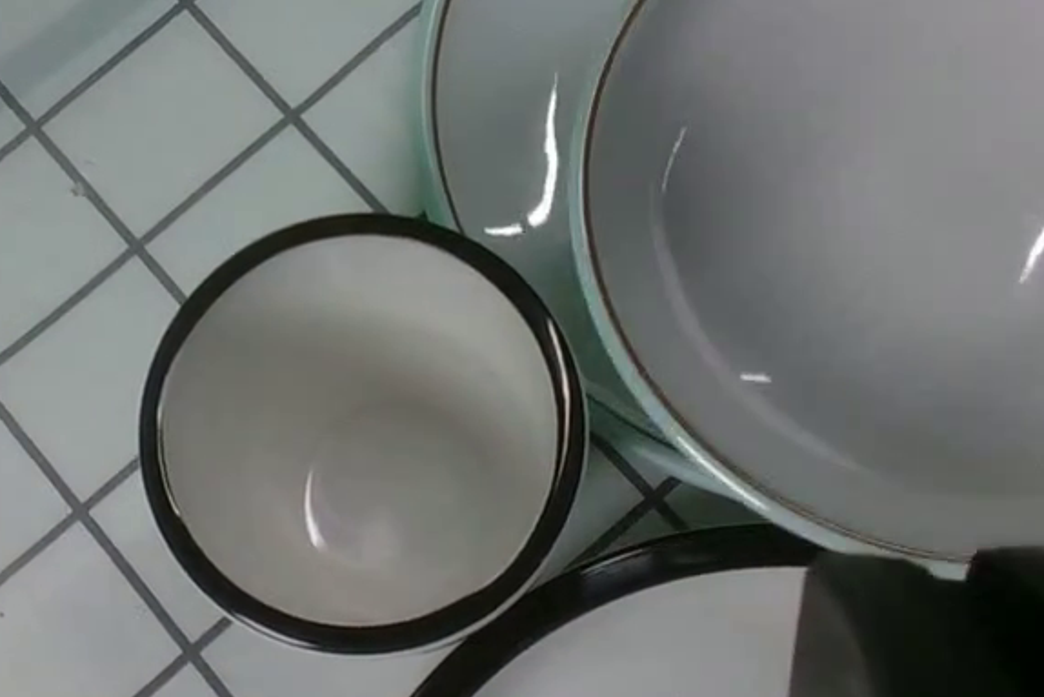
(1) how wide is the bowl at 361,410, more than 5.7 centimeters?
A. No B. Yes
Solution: B. Yes
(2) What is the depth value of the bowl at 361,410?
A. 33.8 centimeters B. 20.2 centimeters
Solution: A. 33.8 centimeters
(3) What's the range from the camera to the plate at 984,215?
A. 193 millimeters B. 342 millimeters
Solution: B. 342 millimeters
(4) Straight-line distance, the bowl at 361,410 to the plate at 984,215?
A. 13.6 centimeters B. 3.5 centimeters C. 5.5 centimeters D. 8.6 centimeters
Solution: A. 13.6 centimeters
